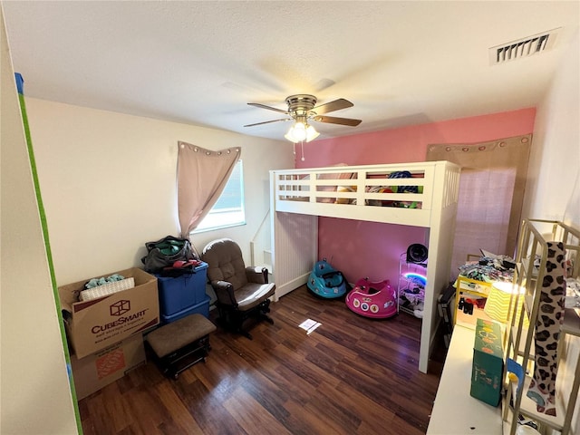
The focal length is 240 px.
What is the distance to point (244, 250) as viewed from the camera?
351 centimetres

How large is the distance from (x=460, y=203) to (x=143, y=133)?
11.5ft

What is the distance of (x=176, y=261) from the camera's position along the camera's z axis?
8.04 ft

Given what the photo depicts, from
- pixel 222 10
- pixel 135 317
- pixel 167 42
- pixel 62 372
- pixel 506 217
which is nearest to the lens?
pixel 62 372

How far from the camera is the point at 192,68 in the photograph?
4.59 feet

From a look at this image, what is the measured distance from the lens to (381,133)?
3.15m

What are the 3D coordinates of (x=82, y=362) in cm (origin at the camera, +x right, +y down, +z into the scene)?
(-165, 115, 186)

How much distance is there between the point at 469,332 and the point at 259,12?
7.31ft

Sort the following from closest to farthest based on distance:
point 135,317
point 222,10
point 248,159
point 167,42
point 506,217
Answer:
1. point 222,10
2. point 167,42
3. point 135,317
4. point 506,217
5. point 248,159

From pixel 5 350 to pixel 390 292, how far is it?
3.21 metres

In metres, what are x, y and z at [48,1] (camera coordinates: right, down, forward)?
(-0.91, -0.81, 0.88)

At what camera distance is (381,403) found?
1.83 metres

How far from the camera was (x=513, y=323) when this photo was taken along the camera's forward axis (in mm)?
1003

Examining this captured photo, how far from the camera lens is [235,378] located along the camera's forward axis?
207 cm

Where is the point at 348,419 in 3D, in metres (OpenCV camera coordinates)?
(0.43, 1.47, 1.72)

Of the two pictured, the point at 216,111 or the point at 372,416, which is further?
the point at 216,111

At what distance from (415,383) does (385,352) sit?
38 cm

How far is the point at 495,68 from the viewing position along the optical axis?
4.66 feet

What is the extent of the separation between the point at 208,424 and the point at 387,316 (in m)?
2.16

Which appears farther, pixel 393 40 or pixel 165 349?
pixel 165 349

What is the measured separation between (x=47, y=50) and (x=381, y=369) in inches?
126

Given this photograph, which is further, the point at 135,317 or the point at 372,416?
the point at 135,317

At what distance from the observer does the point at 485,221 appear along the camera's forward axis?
2.53 meters
